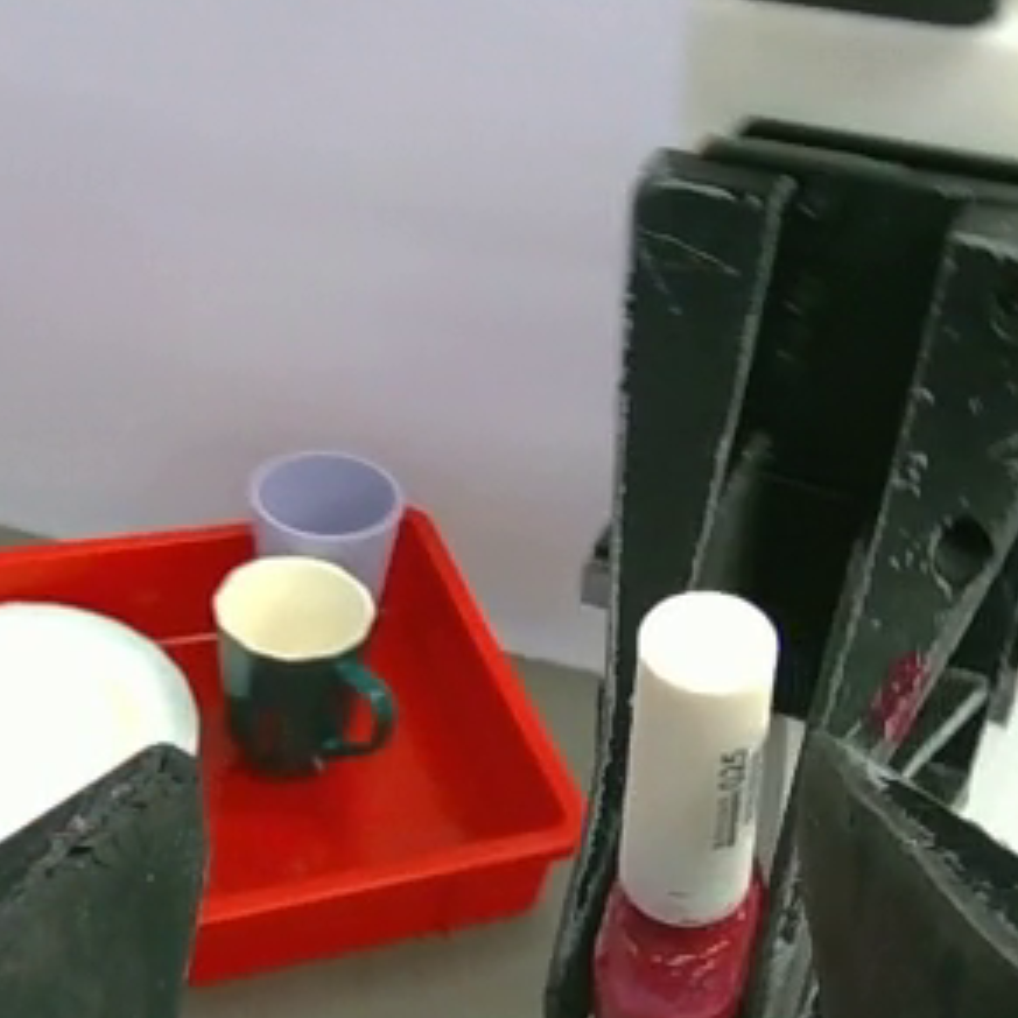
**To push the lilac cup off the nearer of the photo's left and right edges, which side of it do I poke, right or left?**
right

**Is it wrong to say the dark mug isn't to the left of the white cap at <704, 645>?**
yes

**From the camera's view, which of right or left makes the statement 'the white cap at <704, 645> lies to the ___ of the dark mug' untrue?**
left

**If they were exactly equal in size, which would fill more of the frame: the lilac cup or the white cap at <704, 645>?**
the white cap

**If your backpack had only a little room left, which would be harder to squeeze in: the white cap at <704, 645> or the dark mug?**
the dark mug

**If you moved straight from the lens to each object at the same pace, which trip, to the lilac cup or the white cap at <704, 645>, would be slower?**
the lilac cup

